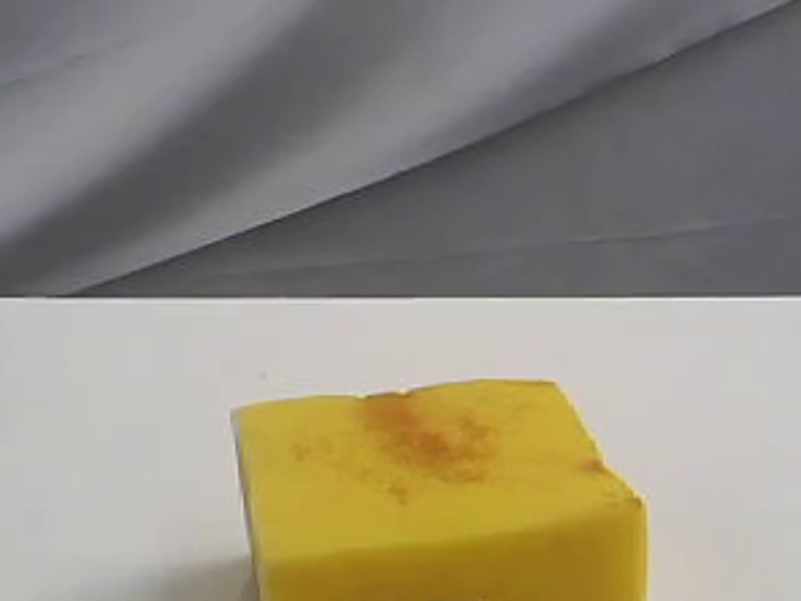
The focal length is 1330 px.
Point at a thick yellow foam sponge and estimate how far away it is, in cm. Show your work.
Pixel: (447, 494)
Opposite edges: (256, 563), (646, 517)
Size in the image = √((646 − 256)² + (563 − 517)²) = 393 px
Physical size ≈ 10.9 cm
Distance from the camera = focal length × physical size ÷ size in the image = 1330 × 10.9 ÷ 393 = 36.9 cm
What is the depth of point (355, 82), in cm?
100.5
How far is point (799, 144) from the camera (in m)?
1.048
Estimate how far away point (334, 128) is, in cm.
102.4
